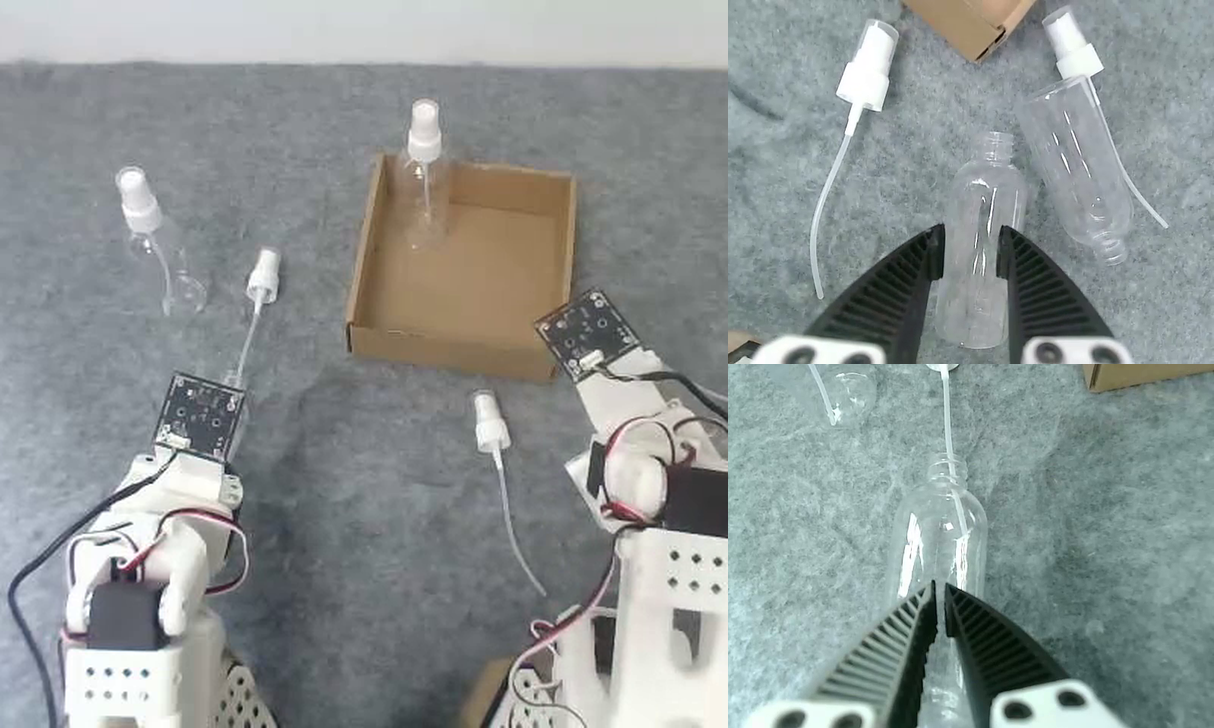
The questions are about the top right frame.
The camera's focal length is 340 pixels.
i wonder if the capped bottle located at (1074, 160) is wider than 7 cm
no
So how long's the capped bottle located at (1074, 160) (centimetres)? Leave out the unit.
12.5
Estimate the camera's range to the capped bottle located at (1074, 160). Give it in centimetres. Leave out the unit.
21.7
